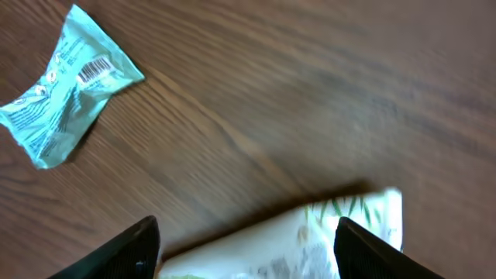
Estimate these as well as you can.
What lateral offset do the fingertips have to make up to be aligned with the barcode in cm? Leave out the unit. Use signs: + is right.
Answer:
-12.1
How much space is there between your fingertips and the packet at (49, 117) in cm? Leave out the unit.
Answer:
20.5
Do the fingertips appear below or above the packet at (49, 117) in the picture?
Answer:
below
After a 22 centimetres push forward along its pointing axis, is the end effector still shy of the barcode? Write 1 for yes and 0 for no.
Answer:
0
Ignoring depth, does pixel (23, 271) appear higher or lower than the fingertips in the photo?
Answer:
lower
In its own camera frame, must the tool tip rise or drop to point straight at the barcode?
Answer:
up
